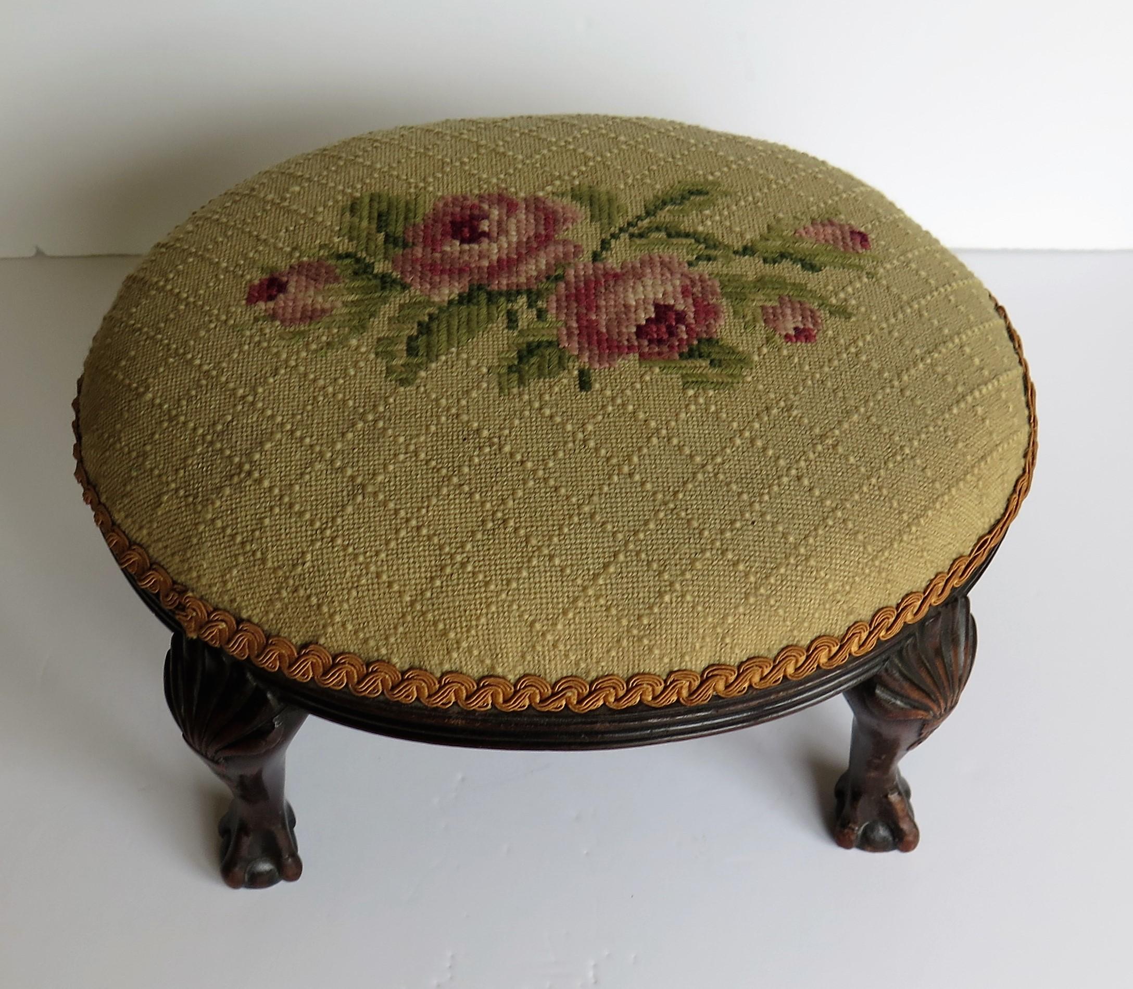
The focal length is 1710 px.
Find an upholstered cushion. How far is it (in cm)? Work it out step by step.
Location: (555, 416)
Edge pixels: (79, 416), (1024, 416)
Apparent size = 1024 - 79 = 945 px
True size ~ 35.4 cm
Distance = focal length * true size / apparent size = 1710 * 35.4 / 945 = 64.1 cm
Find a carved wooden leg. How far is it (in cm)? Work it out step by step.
Location: (238, 755)
Edge pixels: (200, 640), (277, 880)
Apparent size = sqrt((277 - 200)**2 + (880 - 640)**2) = 252 px
True size ~ 9.8 cm
Distance = focal length * true size / apparent size = 1710 * 9.8 / 252 = 66.5 cm
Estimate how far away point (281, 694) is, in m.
0.645
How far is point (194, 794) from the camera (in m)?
0.773
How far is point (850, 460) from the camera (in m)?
0.630
